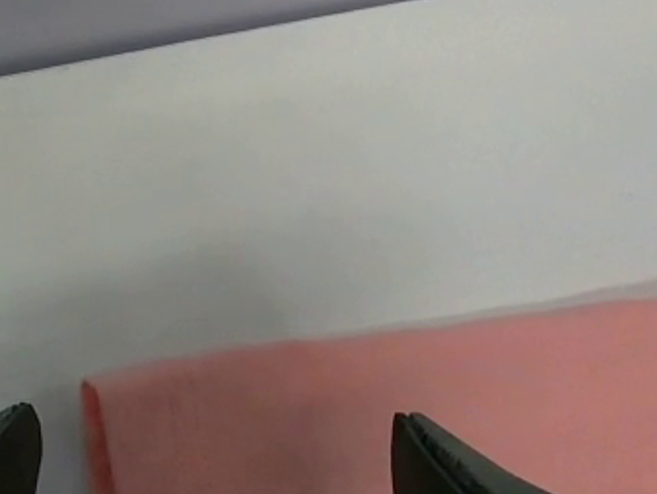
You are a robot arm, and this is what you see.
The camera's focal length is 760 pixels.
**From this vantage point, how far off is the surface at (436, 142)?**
~0.240 meters.

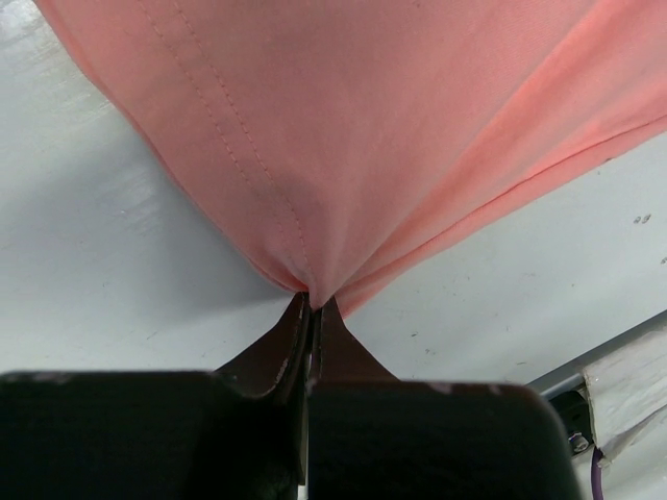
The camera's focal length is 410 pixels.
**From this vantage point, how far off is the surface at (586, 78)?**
~0.135 meters.

